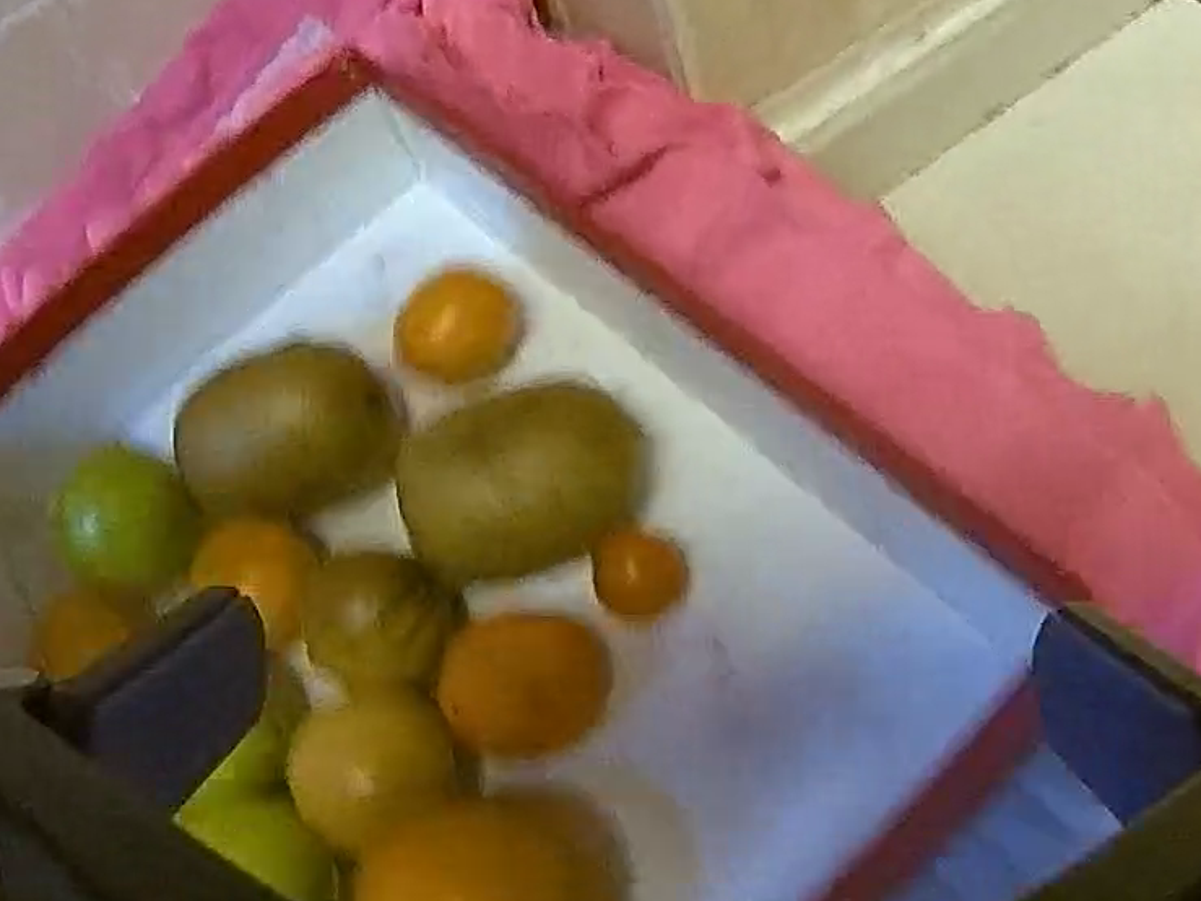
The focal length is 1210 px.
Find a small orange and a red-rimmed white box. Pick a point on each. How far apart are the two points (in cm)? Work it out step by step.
Small orange: pixel (465, 321), depth ≈ 35.4 cm
Red-rimmed white box: pixel (808, 726), depth ≈ 28.7 cm
Offset across the image ≈ 13.8 cm
Depth offset = 35.4 - 28.7 = 6.7 cm
Distance = √(offset across the image² + depth offset²) = √(13.8² + 6.7²) = 15.3 cm
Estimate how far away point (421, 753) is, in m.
0.27
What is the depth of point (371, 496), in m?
0.35
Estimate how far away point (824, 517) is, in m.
0.32
